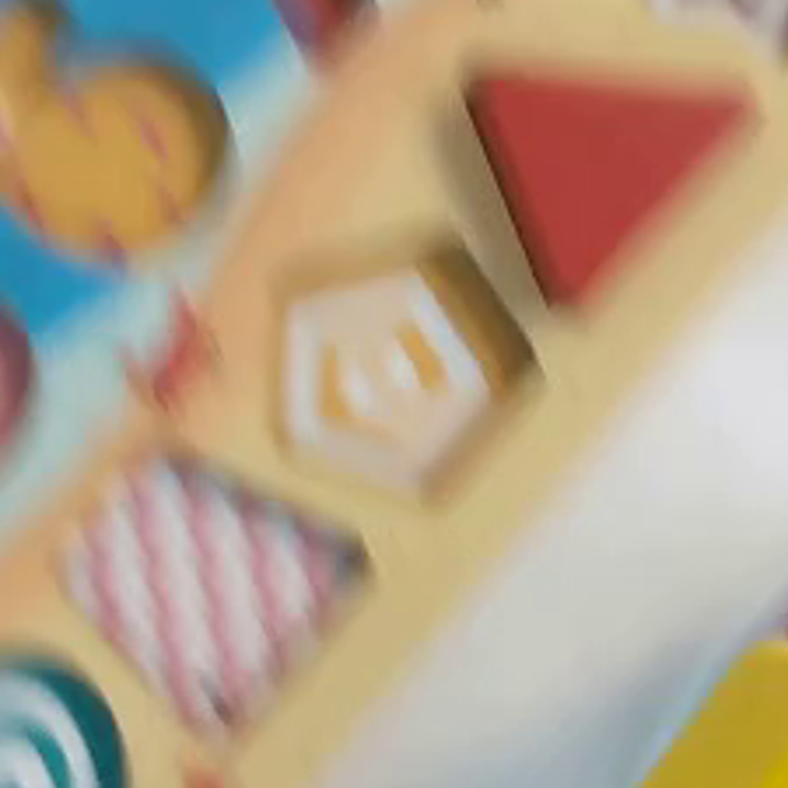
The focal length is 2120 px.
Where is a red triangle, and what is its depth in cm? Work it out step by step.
Pixel: (590, 155)
Edges: (599, 274), (610, 81)
Apparent size = sqrt((610 - 599)^2 + (274 - 81)^2) = 193 px
Physical size ≈ 2.5 cm
Depth = focal length * physical size / apparent size = 2120 * 2.5 / 193 = 27.5 cm
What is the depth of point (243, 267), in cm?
28.2
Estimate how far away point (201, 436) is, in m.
0.284
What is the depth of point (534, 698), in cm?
29.1
